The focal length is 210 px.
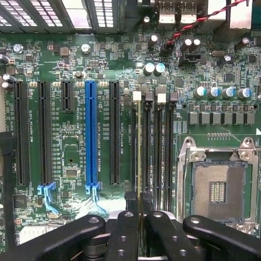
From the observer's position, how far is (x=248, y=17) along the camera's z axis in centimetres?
16.4

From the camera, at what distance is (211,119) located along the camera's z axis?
193 millimetres

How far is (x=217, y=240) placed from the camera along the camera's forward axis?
0.090m

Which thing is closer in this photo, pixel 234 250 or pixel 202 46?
pixel 234 250

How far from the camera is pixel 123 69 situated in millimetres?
190

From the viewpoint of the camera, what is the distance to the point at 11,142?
0.568ft

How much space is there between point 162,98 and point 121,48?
59 millimetres

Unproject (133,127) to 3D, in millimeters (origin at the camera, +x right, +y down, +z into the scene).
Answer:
(3, -3, 191)

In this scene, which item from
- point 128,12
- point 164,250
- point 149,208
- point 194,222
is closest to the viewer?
point 164,250

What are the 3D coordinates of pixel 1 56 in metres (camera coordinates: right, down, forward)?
(-0.106, -0.061, 0.173)

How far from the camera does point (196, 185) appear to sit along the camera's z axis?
0.197 m

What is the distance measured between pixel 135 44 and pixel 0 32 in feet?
0.384

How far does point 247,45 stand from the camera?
195 mm

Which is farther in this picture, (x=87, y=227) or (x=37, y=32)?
(x=37, y=32)

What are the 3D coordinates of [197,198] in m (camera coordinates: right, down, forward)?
(0.062, 0.063, 0.198)

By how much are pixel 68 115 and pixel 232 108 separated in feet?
0.489

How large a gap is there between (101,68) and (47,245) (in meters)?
0.147

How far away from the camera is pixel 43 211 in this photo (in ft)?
0.633

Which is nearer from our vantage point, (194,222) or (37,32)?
(194,222)

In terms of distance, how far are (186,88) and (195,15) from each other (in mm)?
59

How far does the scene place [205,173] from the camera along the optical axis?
0.196m

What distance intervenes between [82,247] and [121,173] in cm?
10.1

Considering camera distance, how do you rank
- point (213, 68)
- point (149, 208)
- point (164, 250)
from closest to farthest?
1. point (164, 250)
2. point (149, 208)
3. point (213, 68)
